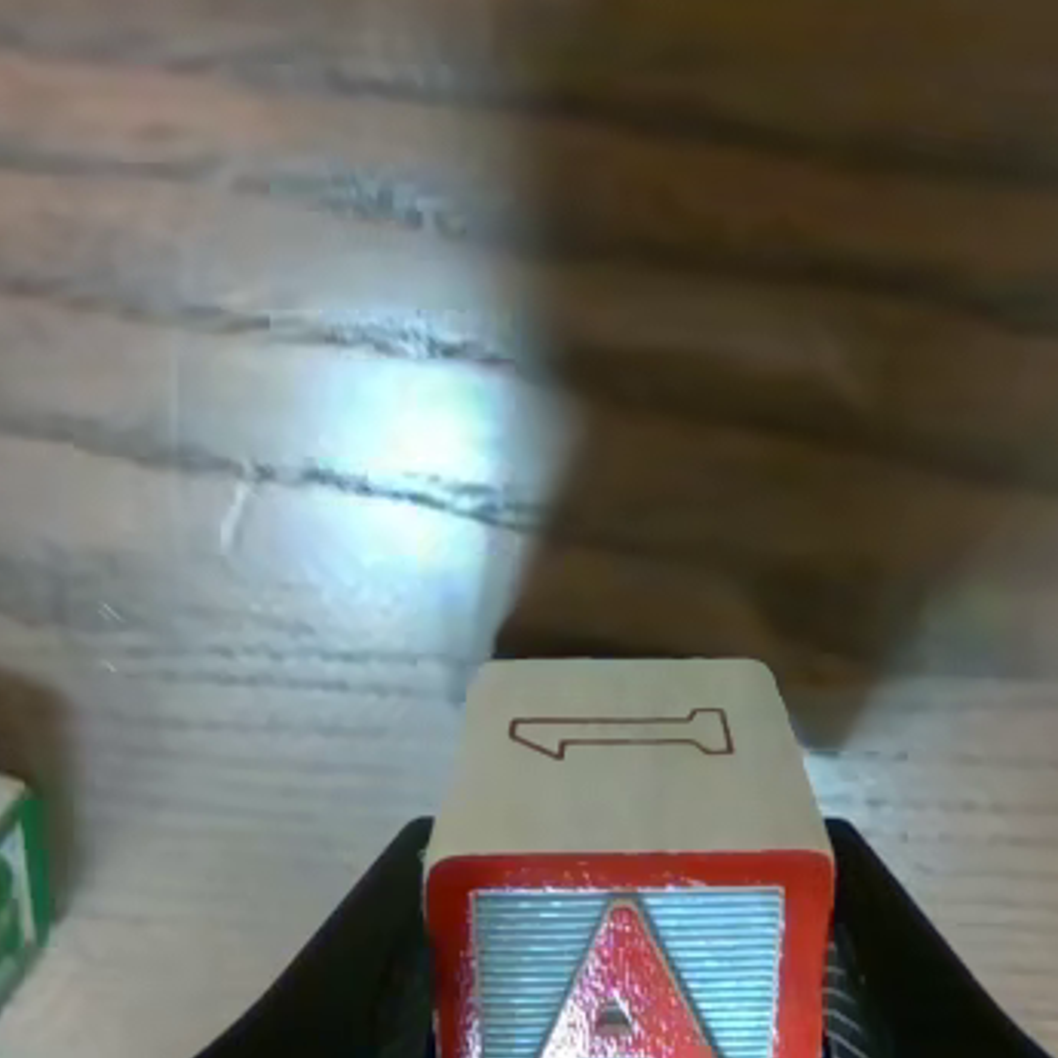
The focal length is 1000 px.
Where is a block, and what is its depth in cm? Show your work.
Position in the image: (630, 844)
Endpoints: (427, 864), (832, 864)
Span in pixels = 832 − 427 = 405 px
Actual span ≈ 3.1 cm
Distance = focal length × actual span ÷ span in pixels = 1000 × 3.1 ÷ 405 = 7.7 cm
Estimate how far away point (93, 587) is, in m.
0.101
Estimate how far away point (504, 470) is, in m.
0.090
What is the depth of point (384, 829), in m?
0.115
